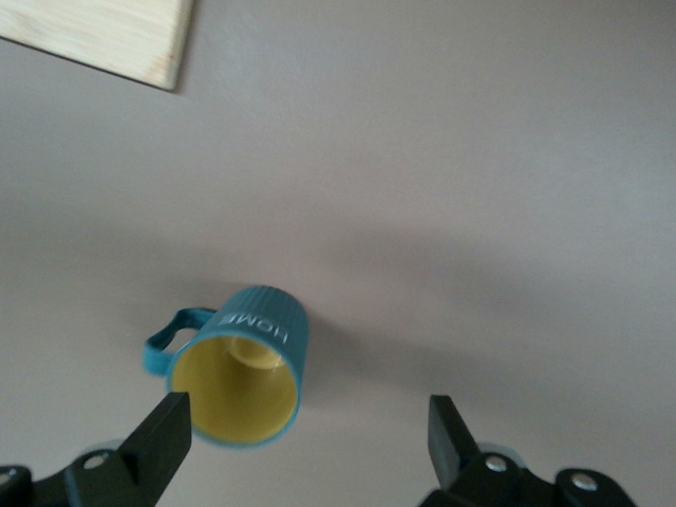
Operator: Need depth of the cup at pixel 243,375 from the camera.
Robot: about 33.1 centimetres
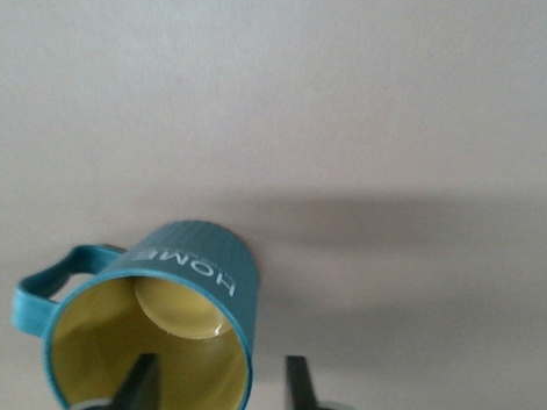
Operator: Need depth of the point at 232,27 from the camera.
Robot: about 24.1 centimetres
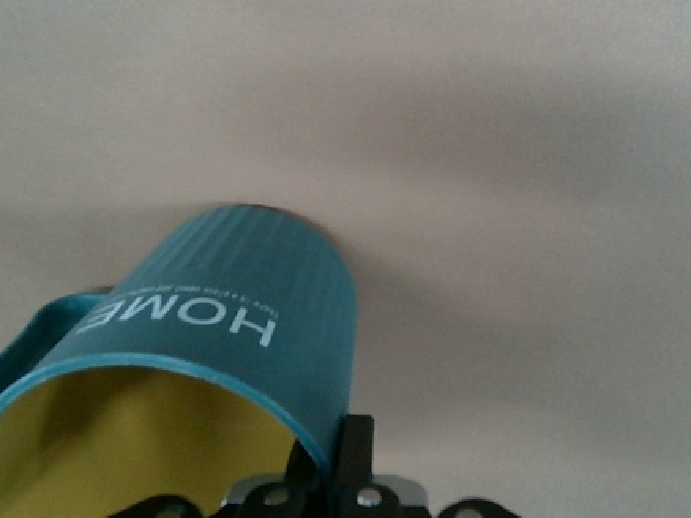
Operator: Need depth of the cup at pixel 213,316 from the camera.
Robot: about 14.3 centimetres
